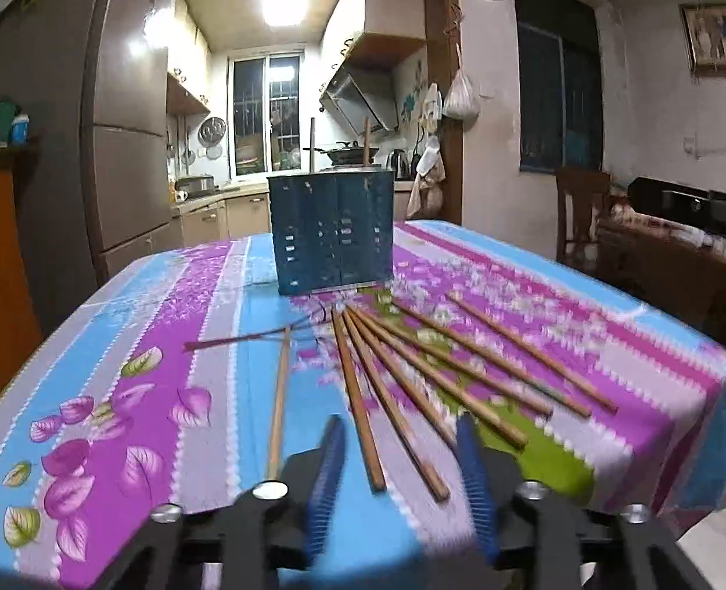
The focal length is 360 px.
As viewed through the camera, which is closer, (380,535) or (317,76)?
(380,535)

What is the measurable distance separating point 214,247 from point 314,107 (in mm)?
3177

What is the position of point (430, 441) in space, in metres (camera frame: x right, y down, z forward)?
(0.037, 0.082, 0.187)

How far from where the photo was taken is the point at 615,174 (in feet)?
5.899

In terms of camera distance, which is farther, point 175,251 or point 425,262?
point 175,251

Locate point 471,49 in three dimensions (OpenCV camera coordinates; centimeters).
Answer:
(48.9, -123.3, 140.3)

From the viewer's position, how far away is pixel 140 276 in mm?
573

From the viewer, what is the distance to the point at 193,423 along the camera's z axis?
20.7cm

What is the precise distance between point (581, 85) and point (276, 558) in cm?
259.0

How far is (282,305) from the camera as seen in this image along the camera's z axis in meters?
0.390

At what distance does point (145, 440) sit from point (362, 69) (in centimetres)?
256.7

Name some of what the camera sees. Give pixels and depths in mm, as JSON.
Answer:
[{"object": "dark blue perforated utensil holder", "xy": [332, 234], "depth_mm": 401}]

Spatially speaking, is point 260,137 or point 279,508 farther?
point 260,137

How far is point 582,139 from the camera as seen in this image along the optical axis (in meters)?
1.838

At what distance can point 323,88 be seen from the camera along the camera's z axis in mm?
2816

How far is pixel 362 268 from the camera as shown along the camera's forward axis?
1.401 feet

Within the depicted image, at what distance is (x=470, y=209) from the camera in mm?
1672

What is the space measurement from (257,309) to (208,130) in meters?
3.487
